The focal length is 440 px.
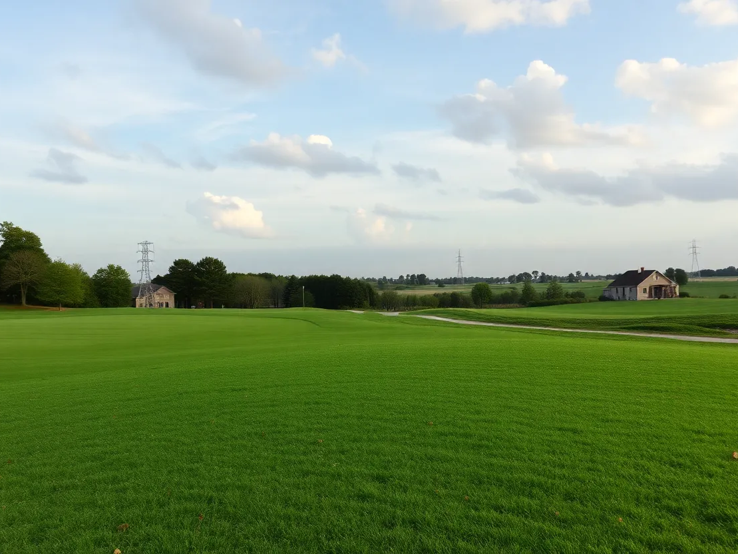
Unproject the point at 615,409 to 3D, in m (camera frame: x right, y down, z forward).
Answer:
(3.97, 2.14, 7.11)

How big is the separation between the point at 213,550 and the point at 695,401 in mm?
7911

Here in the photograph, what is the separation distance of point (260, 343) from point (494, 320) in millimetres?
21741

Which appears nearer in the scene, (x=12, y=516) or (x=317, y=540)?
(x=317, y=540)

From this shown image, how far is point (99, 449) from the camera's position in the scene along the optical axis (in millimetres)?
6376

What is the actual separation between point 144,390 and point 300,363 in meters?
4.22

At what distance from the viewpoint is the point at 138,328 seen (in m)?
29.3

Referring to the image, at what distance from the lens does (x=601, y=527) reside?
12.5 ft

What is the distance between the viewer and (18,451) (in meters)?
6.60

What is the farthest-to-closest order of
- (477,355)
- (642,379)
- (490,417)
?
(477,355) → (642,379) → (490,417)

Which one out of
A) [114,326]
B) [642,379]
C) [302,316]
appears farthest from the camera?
[302,316]

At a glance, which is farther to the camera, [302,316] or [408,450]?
[302,316]

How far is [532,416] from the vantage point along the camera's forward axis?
6849mm

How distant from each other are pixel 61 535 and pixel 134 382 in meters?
8.02

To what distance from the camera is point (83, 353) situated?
62.8 ft

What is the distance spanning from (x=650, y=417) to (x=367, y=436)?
431 cm

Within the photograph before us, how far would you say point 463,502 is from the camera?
169 inches

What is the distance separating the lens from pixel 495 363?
1158cm

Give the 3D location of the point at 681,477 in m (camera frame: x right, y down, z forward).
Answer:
(3.25, 2.09, 4.60)

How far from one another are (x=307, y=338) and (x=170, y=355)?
763cm

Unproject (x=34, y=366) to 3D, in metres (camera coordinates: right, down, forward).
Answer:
(-12.14, 3.26, 15.74)

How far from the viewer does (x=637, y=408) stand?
7.15 meters

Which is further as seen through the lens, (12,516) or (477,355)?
(477,355)
